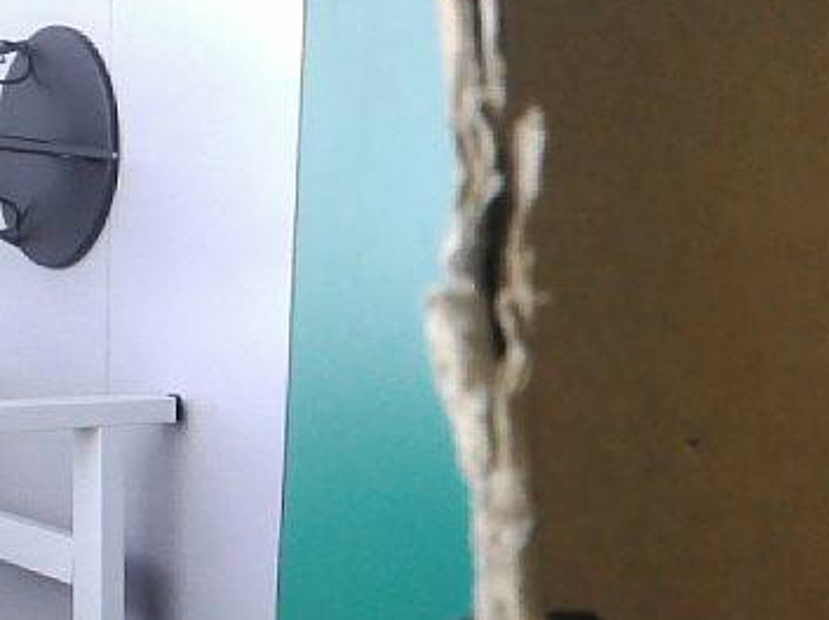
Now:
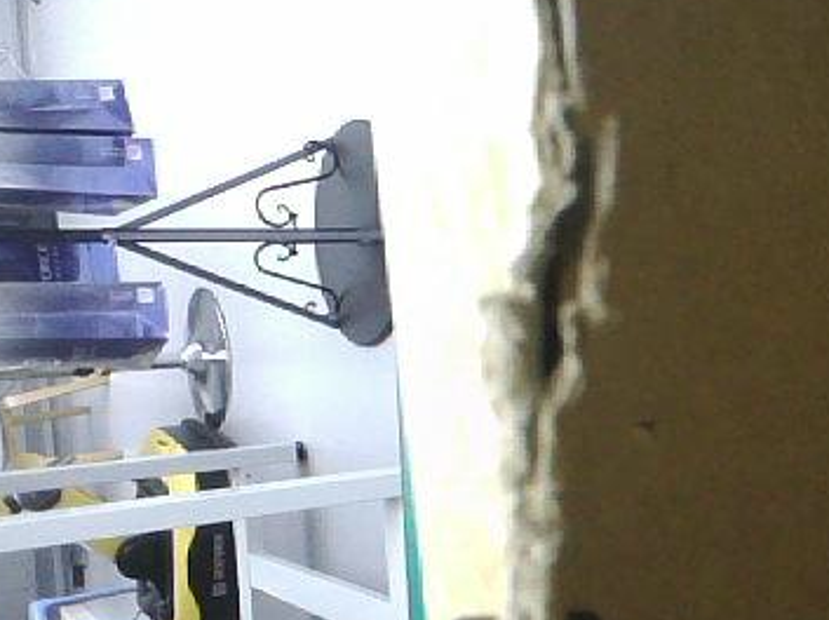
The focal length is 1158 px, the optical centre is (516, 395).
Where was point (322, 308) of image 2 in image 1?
[1, 222]
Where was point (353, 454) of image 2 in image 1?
[28, 380]
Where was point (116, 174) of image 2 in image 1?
out of view
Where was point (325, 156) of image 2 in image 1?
[17, 58]
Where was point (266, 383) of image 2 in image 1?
out of view
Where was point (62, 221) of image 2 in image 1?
out of view
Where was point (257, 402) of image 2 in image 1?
out of view
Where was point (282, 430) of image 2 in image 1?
out of view
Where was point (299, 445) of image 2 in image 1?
out of view
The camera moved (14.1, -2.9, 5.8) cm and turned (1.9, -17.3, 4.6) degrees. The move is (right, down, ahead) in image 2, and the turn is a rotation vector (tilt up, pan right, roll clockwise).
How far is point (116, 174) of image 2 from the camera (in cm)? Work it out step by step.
Same point in image 1: out of view, so can't triangulate
Estimated depth ≈ 260.1 cm
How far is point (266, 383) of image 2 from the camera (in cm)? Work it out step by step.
Same point in image 1: out of view, so can't triangulate
Estimated depth ≈ 364.1 cm
